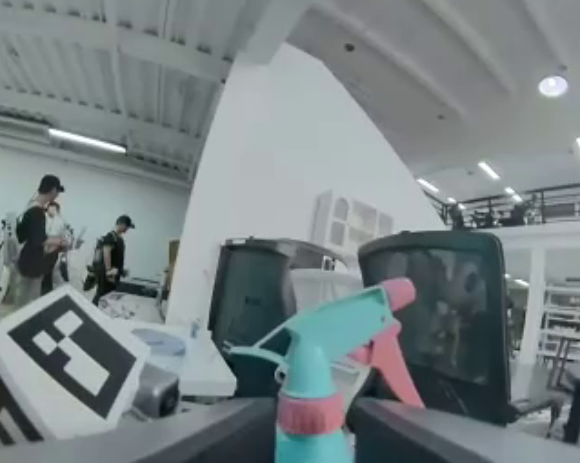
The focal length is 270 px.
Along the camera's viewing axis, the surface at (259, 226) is 2.61 metres out.
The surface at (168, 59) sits 2.07 metres from the camera.
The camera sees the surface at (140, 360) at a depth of 0.13 metres.
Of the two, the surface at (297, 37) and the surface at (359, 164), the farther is the surface at (297, 37).
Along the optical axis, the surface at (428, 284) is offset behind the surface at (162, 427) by 0.50 metres.
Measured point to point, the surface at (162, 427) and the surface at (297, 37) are 5.69 metres apart.
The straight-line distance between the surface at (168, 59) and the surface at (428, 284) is 2.56 metres.
